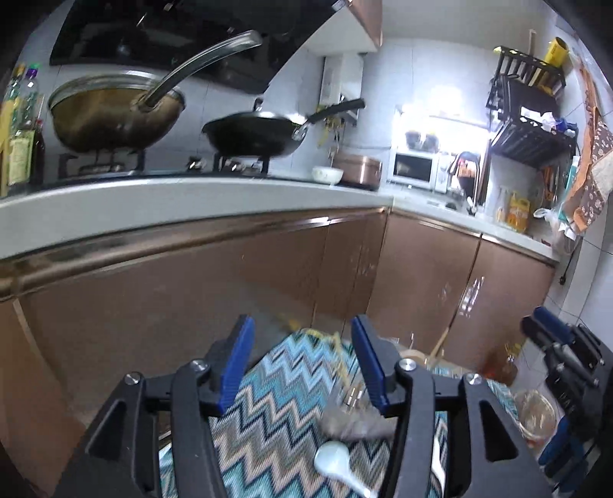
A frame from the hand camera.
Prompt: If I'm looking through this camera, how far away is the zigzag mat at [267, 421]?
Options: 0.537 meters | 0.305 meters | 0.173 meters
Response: 0.305 meters

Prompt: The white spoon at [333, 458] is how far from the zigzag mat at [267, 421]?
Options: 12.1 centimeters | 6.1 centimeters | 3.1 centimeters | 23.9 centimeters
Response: 12.1 centimeters

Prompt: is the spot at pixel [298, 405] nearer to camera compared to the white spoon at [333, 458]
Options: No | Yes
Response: No

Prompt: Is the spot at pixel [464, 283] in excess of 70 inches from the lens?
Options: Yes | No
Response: No

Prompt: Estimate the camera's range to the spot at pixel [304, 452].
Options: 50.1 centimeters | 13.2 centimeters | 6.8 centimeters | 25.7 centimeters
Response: 25.7 centimeters

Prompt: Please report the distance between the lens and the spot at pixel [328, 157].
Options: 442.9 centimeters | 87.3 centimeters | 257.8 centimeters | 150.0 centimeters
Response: 150.0 centimeters

